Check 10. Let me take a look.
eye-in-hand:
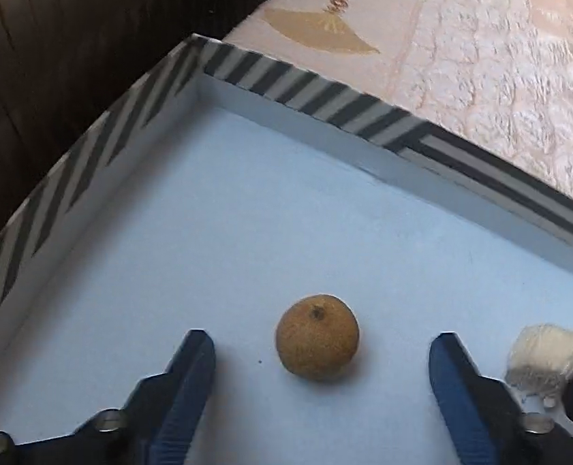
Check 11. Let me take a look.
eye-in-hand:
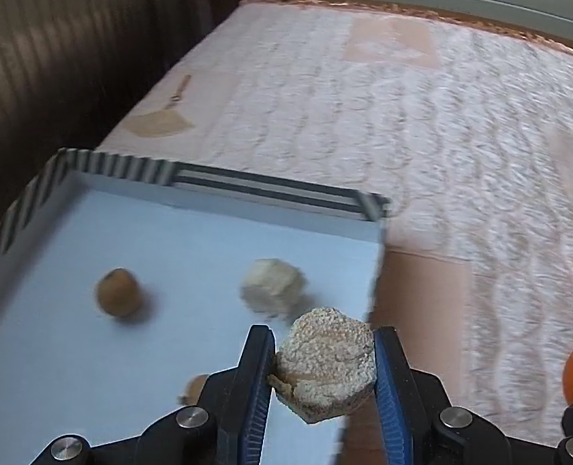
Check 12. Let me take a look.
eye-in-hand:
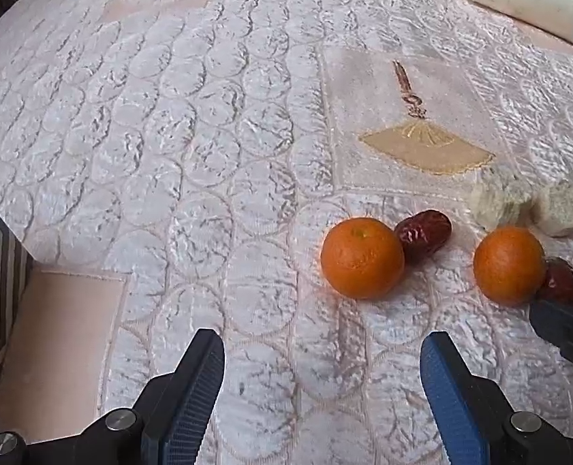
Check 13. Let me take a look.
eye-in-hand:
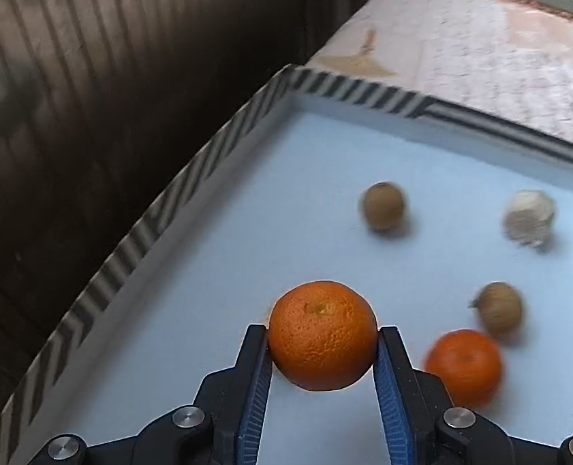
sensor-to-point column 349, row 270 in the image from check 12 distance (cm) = 15.0
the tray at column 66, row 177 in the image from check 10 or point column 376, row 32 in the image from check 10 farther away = point column 376, row 32 in the image from check 10
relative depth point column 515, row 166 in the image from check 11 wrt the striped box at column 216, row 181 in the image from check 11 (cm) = 4.3
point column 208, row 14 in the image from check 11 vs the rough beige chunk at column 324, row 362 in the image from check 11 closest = rough beige chunk at column 324, row 362 in the image from check 11
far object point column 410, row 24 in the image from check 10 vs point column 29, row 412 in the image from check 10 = point column 410, row 24 in the image from check 10
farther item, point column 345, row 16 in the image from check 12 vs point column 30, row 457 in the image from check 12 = point column 345, row 16 in the image from check 12
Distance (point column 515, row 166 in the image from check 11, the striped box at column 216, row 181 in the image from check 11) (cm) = 21.9
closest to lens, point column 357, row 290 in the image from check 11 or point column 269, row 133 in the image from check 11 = point column 357, row 290 in the image from check 11
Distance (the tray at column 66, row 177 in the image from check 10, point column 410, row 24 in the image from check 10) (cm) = 22.5
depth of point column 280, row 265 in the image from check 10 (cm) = 14.6
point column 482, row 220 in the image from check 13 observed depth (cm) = 21.8
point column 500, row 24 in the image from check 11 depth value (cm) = 49.9
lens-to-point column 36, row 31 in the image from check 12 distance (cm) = 31.8
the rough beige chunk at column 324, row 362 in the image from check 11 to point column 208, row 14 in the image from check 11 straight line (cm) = 70.6
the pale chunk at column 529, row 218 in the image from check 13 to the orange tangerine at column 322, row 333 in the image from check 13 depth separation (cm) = 8.7
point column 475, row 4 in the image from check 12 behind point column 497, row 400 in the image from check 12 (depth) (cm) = 25.6
